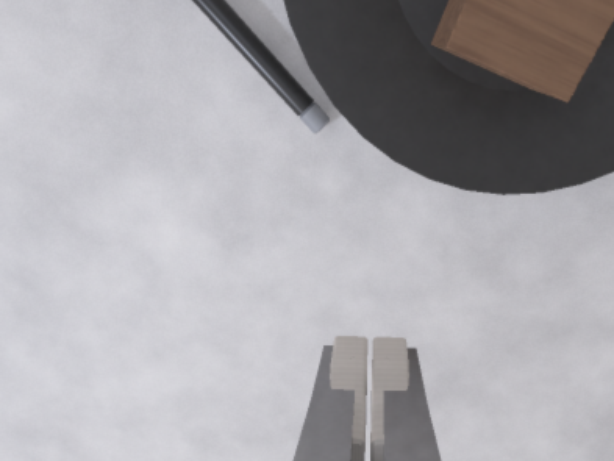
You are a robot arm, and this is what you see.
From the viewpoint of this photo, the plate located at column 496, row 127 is 8 inches away.
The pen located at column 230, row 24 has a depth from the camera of 8 inches.
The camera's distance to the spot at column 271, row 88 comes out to 9 inches.
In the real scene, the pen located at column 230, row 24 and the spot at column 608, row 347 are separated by 10 inches, point to point.
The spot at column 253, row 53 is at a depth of 8 inches.
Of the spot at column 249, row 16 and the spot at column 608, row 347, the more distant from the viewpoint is the spot at column 608, row 347.
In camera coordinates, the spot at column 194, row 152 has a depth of 9 inches.
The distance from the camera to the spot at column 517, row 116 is 8 inches.
